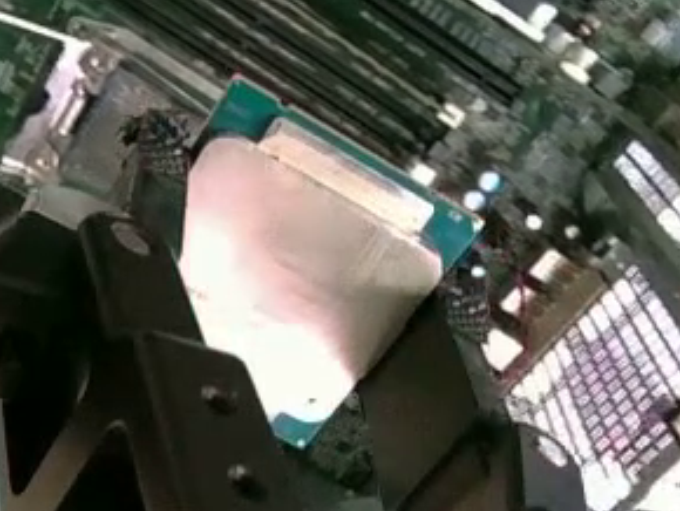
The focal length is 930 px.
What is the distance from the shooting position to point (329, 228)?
0.143 m

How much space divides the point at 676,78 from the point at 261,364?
0.255 meters

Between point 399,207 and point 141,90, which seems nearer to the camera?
point 399,207

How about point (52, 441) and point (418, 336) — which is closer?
point (52, 441)

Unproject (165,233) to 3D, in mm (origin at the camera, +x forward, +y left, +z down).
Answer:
(120, 23, -3)

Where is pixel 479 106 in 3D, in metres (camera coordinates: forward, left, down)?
(0.359, -0.051, -0.055)

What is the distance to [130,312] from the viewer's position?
0.312 ft

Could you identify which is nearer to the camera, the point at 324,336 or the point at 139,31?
the point at 324,336

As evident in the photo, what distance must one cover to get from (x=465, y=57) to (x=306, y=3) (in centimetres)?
6.1

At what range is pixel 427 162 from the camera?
0.361 metres

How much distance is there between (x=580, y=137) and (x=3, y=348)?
0.297 meters

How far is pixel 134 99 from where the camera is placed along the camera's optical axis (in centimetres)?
35.2

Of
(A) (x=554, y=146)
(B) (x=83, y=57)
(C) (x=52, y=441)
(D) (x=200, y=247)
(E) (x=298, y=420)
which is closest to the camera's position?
(C) (x=52, y=441)

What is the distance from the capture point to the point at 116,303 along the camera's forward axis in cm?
9.5

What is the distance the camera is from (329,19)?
344 millimetres

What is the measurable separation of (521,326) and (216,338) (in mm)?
248

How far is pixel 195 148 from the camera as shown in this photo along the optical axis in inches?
5.47

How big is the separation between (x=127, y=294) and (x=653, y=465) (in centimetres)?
20.3

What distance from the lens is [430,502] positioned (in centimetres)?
12.9

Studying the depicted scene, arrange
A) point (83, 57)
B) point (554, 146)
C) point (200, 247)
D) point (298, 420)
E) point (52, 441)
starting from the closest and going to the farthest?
point (52, 441) → point (200, 247) → point (298, 420) → point (83, 57) → point (554, 146)

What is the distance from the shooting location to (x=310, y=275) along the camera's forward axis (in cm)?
14.5

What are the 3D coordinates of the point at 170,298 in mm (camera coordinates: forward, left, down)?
(102, 19, 5)
